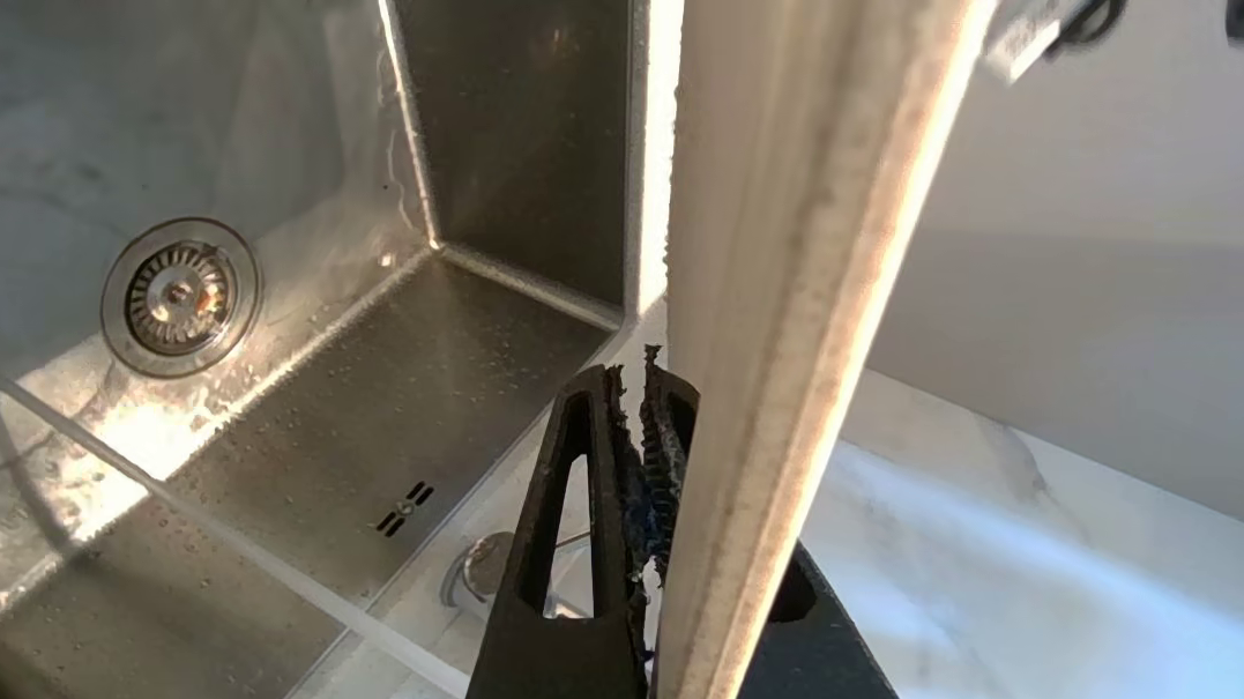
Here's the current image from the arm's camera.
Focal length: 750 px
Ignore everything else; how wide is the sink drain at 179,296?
Probably around 10.8 centimeters.
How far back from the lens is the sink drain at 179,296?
About 50.9 centimeters.
